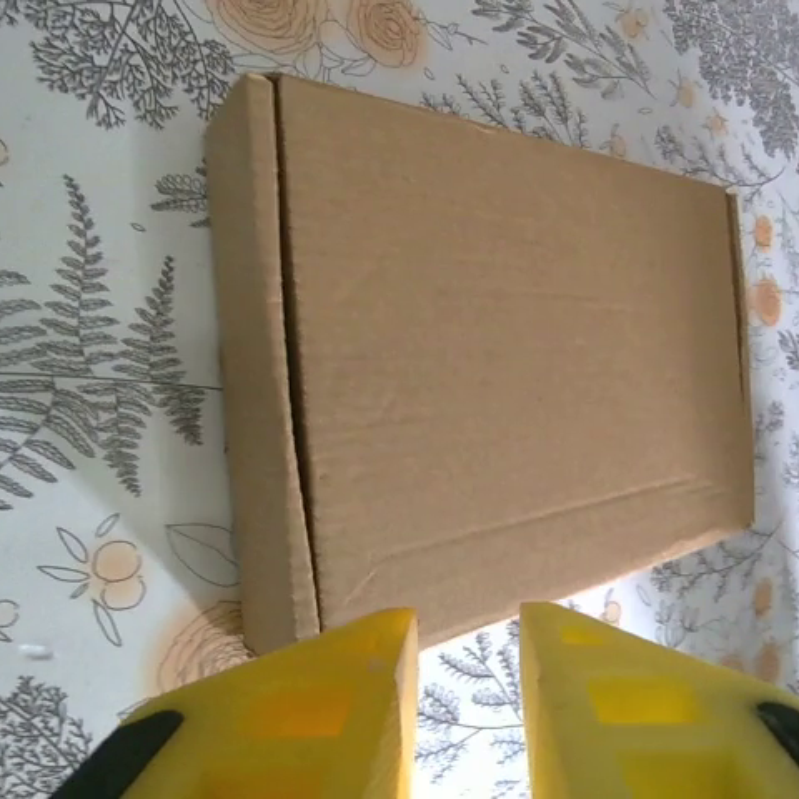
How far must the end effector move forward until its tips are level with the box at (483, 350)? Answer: 3.8in
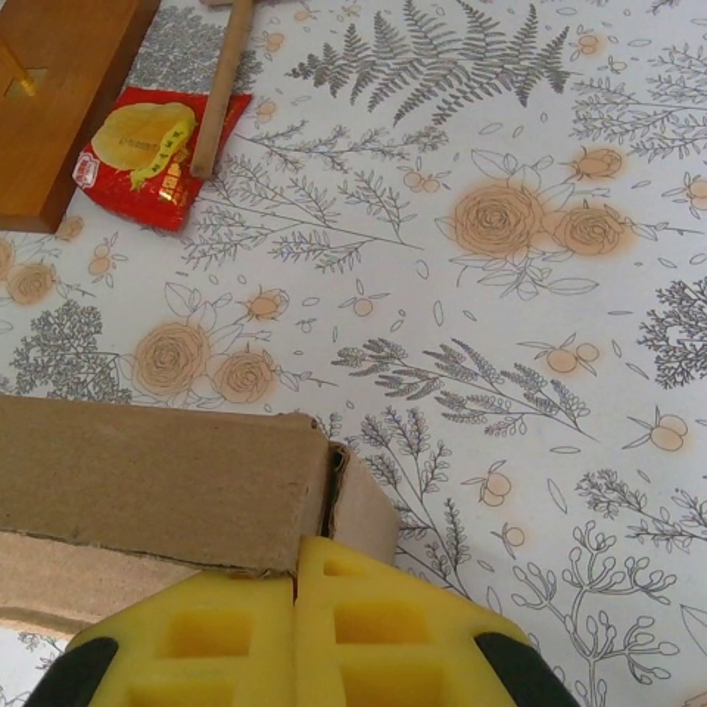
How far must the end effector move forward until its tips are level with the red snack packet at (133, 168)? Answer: 10.3in
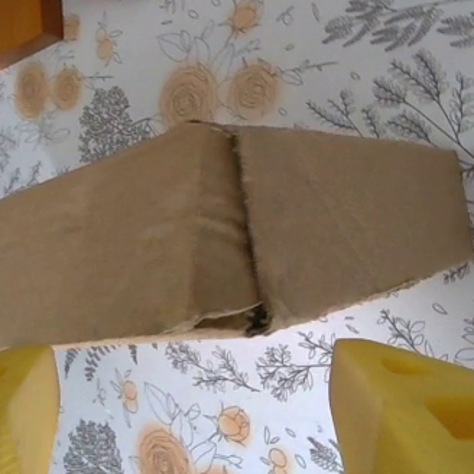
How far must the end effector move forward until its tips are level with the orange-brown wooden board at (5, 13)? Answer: 12.8in
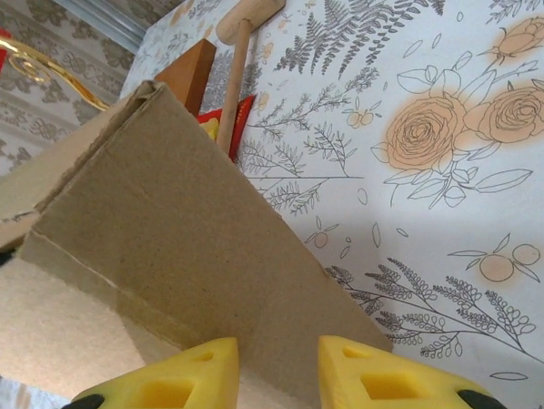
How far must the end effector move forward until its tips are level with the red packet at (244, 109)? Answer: 9.7in
